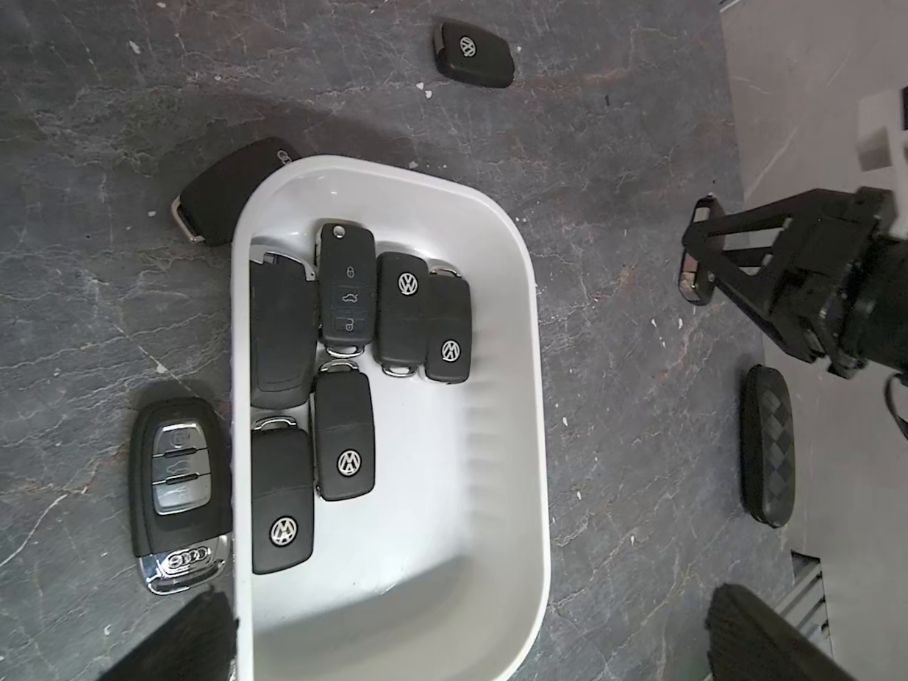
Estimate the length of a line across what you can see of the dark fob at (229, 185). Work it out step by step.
Physical span ≈ 6.2 cm
Edge pixels: (189, 236), (269, 137)
Span in pixels = sqrt((269 - 189)^2 + (236 - 137)^2) = 127 px
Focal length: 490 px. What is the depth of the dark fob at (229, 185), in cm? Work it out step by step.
Depth = focal length * physical span / span in pixels = 490 * 6.2 / 127 = 23.9 cm
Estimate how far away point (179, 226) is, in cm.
24.1
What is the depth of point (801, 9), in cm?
60.7
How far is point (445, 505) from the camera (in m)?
0.315
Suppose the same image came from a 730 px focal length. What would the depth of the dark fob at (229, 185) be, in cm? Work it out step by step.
Depth = focal length * physical span / span in pixels = 730 * 6.2 / 127 = 35.6 cm
